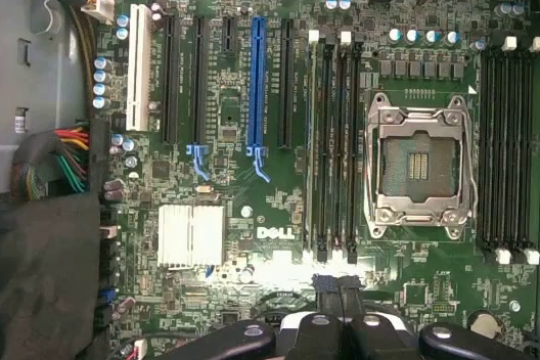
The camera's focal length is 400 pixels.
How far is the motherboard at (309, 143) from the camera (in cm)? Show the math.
Physical size ≈ 30.7 cm
Endpoints: (112, 139), (539, 148)
Apparent size = √((539 − 112)² + (148 − 139)²) = 427 px
Depth = focal length × physical size / apparent size = 400 × 30.7 / 427 = 28.8 cm
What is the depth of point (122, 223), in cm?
28.7
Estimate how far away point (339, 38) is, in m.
0.287
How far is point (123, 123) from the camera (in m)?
0.283
